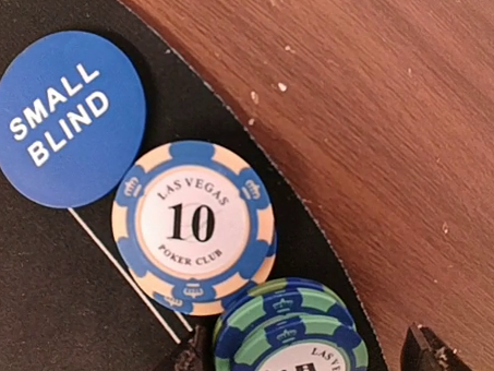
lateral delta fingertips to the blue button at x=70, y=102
left by 6.4cm
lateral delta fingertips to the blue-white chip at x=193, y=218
left by 2.8cm
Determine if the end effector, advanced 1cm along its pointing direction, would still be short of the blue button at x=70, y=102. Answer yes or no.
yes
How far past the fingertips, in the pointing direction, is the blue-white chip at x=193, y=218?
0.9cm
